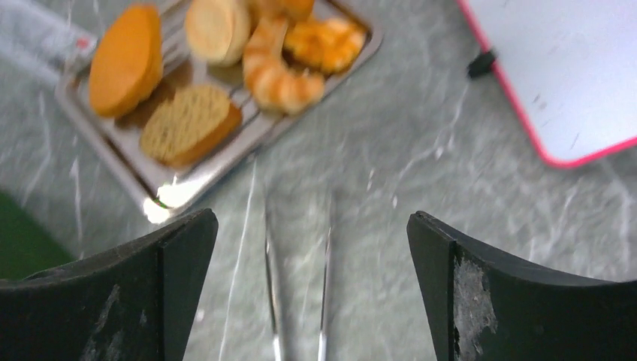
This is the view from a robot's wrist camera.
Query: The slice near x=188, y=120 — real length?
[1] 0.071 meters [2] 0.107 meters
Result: [2] 0.107 meters
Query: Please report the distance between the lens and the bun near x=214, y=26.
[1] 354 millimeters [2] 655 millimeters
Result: [1] 354 millimeters
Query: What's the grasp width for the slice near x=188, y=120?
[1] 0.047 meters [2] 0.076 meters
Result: [2] 0.076 meters
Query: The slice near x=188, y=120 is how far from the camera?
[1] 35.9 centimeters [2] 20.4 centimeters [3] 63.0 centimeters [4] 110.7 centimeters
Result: [1] 35.9 centimeters
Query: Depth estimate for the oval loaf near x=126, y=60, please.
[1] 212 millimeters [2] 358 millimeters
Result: [2] 358 millimeters
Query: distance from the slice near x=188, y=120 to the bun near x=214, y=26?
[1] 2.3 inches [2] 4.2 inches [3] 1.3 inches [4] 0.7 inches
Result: [2] 4.2 inches
